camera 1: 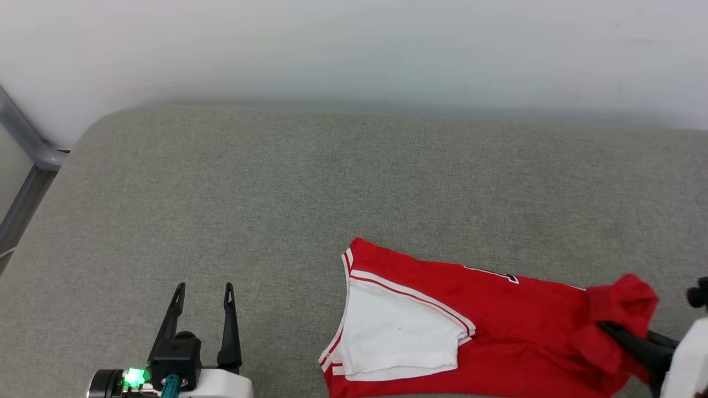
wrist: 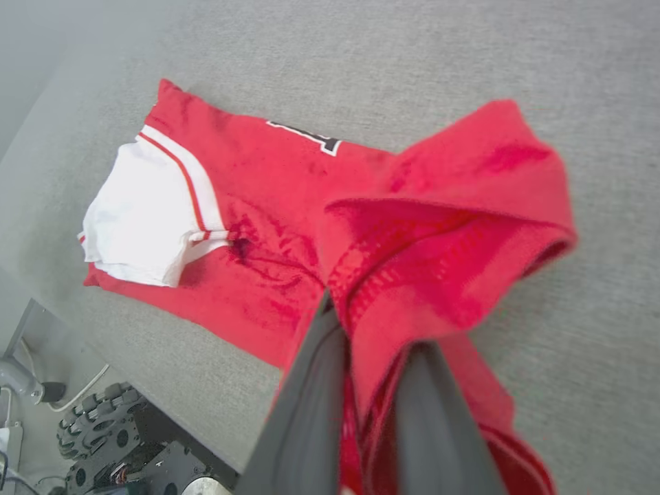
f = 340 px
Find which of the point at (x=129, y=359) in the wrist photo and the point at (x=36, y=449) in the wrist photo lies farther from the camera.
Depth comparison of the point at (x=129, y=359) in the wrist photo and the point at (x=36, y=449) in the wrist photo: the farther is the point at (x=36, y=449) in the wrist photo.
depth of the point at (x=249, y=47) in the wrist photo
The z-distance from the camera to the point at (x=249, y=47) in the wrist photo is 31 centimeters.
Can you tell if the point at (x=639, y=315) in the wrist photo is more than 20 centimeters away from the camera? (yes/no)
no
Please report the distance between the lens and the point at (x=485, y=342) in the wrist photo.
Measured from the camera, the point at (x=485, y=342) in the wrist photo is 16 centimeters away.
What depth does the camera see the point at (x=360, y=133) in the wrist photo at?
Measured from the camera, the point at (x=360, y=133) in the wrist photo is 22 centimeters away.
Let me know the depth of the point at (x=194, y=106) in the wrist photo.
The distance between the lens and the point at (x=194, y=106) in the wrist photo is 29 centimeters.
